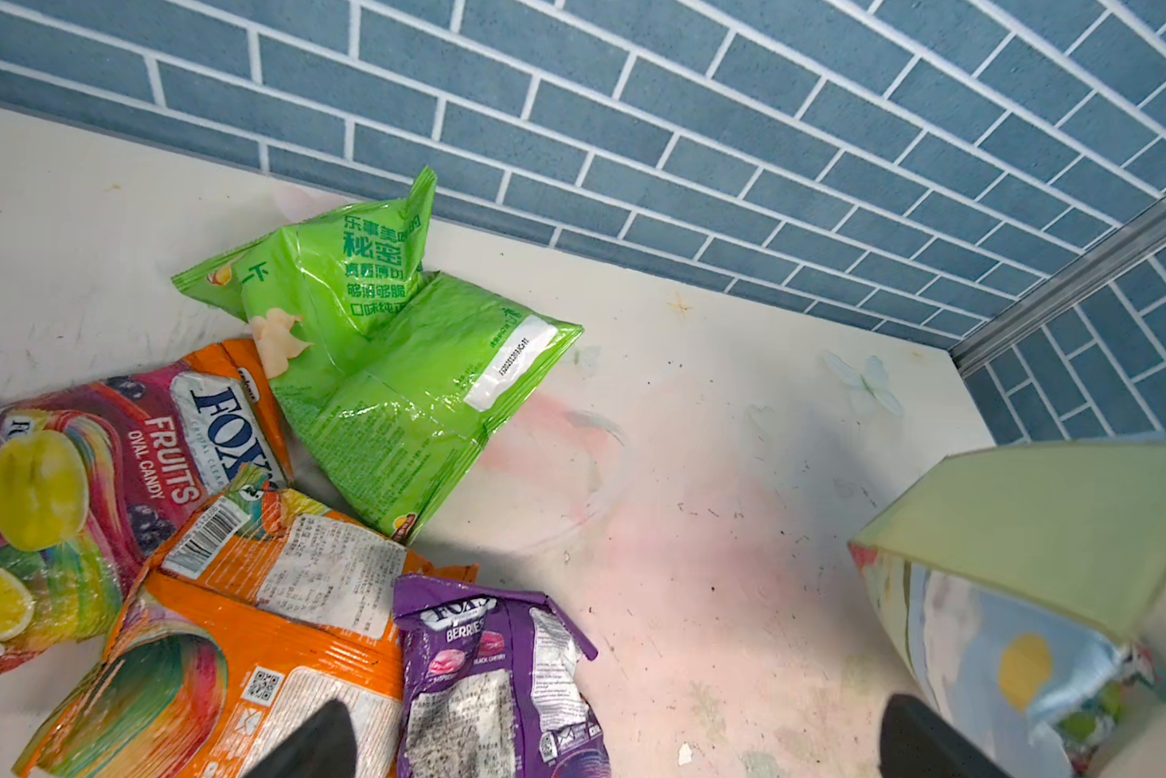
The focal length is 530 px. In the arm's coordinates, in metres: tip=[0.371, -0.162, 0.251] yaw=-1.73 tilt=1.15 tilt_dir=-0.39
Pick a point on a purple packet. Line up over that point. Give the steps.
Purple packet: at (485, 701)
Spot straight below the gripper: (420, 773)
Gap right in the picture ≈ 0.022 m
Gap up in the picture ≈ 0.027 m
Picture right, in the arm's axes = (cos(yaw), sin(yaw)) = (cos(-1.73), sin(-1.73)) = (-0.159, -0.987)
Picture up, in the arm's axes = (-sin(yaw), cos(yaw)) = (0.987, -0.159)
Move = gap right · picture right + gap up · picture up = 0.022 · (-0.159, -0.987) + 0.027 · (0.987, -0.159) = (0.023, -0.026) m
Goal = tip + move = (0.371, -0.162) + (0.023, -0.026) = (0.394, -0.188) m
Length of the move = √(0.023² + (-0.026)²) = 0.035 m
Lined up before the move (within 0.02 m)? 0.035 ≥ 0.02, so no
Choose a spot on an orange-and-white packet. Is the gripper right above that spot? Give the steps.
Orange-and-white packet: at (260, 618)
Spot straight below the gripper: (420, 773)
Gap right in the picture ≈ -0.081 m
Gap up in the picture ≈ 0.052 m
Picture right, in the arm's axes = (cos(yaw), sin(yaw)) = (cos(-1.73), sin(-1.73)) = (-0.159, -0.987)
Picture up, in the arm's axes = (-sin(yaw), cos(yaw)) = (0.987, -0.159)
Move = gap right · picture right + gap up · picture up = -0.081 · (-0.159, -0.987) + 0.052 · (0.987, -0.159) = (0.064, 0.072) m
Goal = tip + move = (0.371, -0.162) + (0.064, 0.072) = (0.435, -0.090) m
Length of the move = √(0.064² + 0.072²) = 0.096 m
Lined up (within 0.02 m)? 0.096 ≥ 0.02, so no
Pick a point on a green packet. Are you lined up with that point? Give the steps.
Green packet: at (384, 353)
Spot straight below the gripper: (420, 773)
Gap right in the picture ≈ -0.063 m
Gap up in the picture ≈ 0.179 m
Picture right, in the arm's axes = (cos(yaw), sin(yaw)) = (cos(-1.73), sin(-1.73)) = (-0.159, -0.987)
Picture up, in the arm's axes = (-sin(yaw), cos(yaw)) = (0.987, -0.159)
Move = gap right · picture right + gap up · picture up = -0.063 · (-0.159, -0.987) + 0.179 · (0.987, -0.159) = (0.187, 0.034) m
Goal = tip + move = (0.371, -0.162) + (0.187, 0.034) = (0.558, -0.128) m
Length of the move = √(0.187² + 0.034²) = 0.190 m
Lined up (within 0.02 m)? 0.190 ≥ 0.02, so no
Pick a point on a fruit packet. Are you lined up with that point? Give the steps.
Fruit packet: at (53, 503)
Spot straight below the gripper: (420, 773)
Gap right in the picture ≈ -0.172 m
Gap up in the picture ≈ 0.088 m
Picture right, in the arm's axes = (cos(yaw), sin(yaw)) = (cos(-1.73), sin(-1.73)) = (-0.159, -0.987)
Picture up, in the arm's axes = (-sin(yaw), cos(yaw)) = (0.987, -0.159)
Move = gap right · picture right + gap up · picture up = -0.172 · (-0.159, -0.987) + 0.088 · (0.987, -0.159) = (0.114, 0.156) m
Goal = tip + move = (0.371, -0.162) + (0.114, 0.156) = (0.485, -0.006) m
Length of the move = √(0.114² + 0.156²) = 0.193 m
Lined up (within 0.02 m)? 0.193 ≥ 0.02, so no
